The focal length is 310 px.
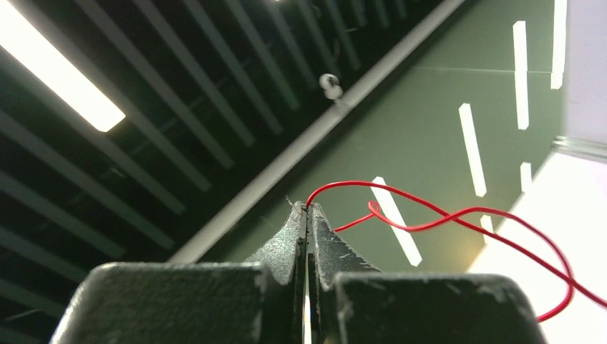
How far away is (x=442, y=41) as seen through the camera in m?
1.73

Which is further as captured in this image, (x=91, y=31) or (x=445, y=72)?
(x=445, y=72)

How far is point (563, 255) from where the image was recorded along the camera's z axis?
65.9 cm

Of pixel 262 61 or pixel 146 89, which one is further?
pixel 262 61

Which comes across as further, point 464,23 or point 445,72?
point 464,23

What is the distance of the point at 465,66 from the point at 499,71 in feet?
0.58

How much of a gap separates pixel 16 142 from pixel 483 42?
79.57 inches

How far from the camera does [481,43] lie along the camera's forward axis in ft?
5.02

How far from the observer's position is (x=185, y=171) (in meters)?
1.41

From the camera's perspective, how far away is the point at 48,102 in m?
1.08

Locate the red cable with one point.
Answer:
(344,183)

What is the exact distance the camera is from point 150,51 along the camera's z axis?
1207 millimetres

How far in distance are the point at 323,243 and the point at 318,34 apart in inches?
65.03

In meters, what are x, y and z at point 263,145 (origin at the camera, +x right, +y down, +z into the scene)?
(-0.230, -0.136, 1.570)

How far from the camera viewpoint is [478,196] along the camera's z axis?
941mm

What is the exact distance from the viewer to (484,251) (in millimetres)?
753

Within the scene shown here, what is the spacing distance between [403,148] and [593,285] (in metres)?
0.76

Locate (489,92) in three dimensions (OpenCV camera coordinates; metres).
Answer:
(0.737, -0.321, 1.246)
